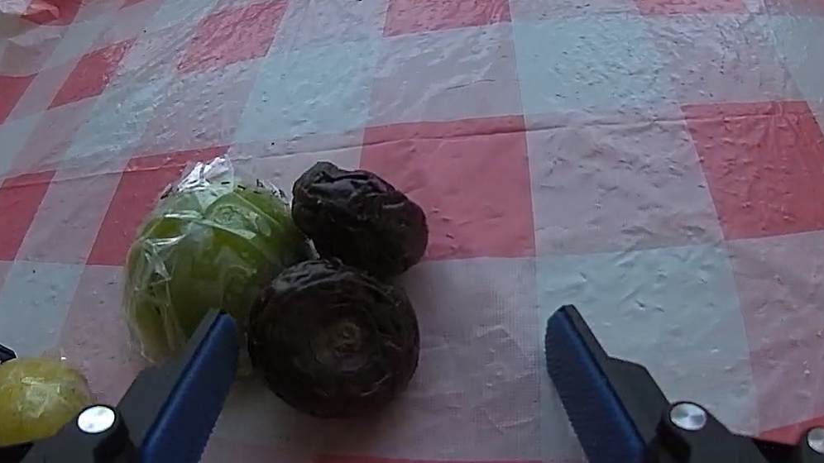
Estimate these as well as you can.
I'd like the distance from the camera to the dark wrinkled round fruit at pixel 334,335. Give it in mm.
Answer: 113
From this photo, how wide is the dark wrinkled round fruit at pixel 334,335? Give it in mm.
Answer: 41
